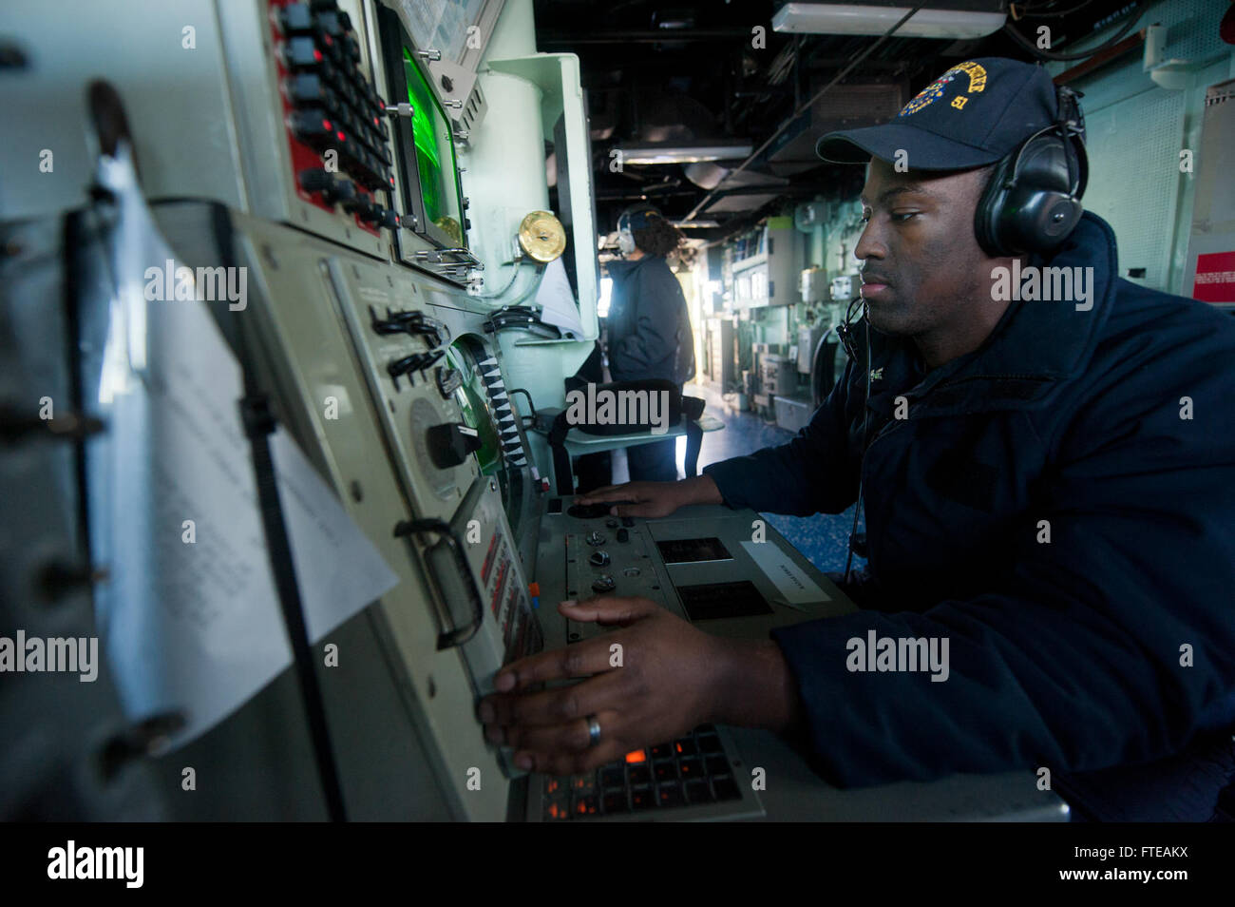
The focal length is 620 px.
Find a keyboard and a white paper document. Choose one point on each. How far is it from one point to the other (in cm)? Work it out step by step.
Keyboard: at (647, 781), depth ≈ 47.5 cm
White paper document: at (559, 300), depth ≈ 124.4 cm
Gap across the image ≈ 57.3 cm
Depth gap = 124.4 - 47.5 = 76.9 cm
Straight-line distance = sqrt(gap across the image^2 + depth gap^2) = sqrt(57.3^2 + 76.9^2) = 95.9 cm
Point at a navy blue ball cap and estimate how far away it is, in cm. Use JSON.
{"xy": [956, 119], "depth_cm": 68.8}
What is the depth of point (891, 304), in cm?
74.8
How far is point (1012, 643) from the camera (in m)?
0.493
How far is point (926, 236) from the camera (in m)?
0.711
